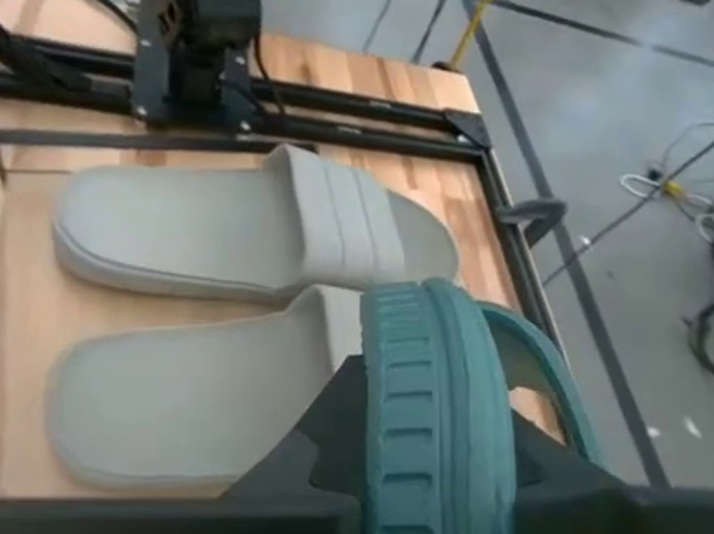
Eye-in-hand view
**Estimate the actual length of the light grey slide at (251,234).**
around 0.238 m

